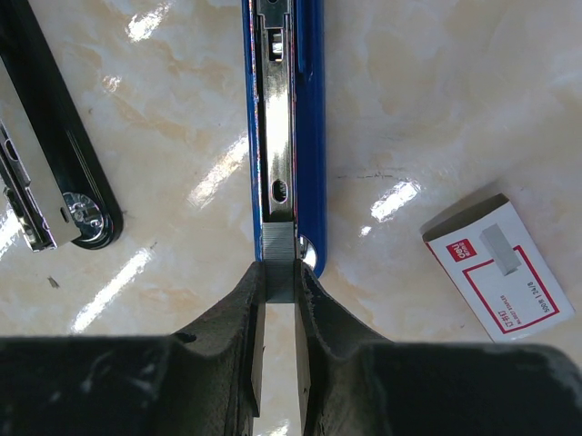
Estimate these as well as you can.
**Question:** Along the viewing direction, how far away is the surface at (455, 173)? Tell me briefly.
**Answer:** Somewhere near 163 millimeters.

**Question:** I want to know how far the surface at (511, 123) is from the surface at (63, 56). Tell me briefly.
**Answer:** approx 207 millimeters

**Question:** How far off is the surface at (63, 56) from whoever took this picture? Tell me briefly.
**Answer:** The surface at (63, 56) sits about 168 millimeters away.

